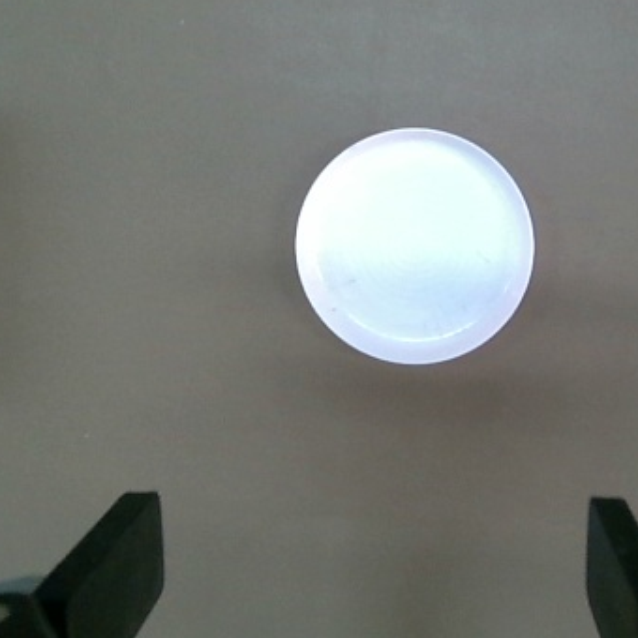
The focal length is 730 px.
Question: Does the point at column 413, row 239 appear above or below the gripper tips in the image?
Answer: above

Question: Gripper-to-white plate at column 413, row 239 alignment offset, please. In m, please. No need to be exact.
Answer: right by 0.00 and up by 0.02

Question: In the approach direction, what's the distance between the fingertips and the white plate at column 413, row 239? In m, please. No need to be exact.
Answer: 0.41

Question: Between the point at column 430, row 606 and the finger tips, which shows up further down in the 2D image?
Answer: the point at column 430, row 606

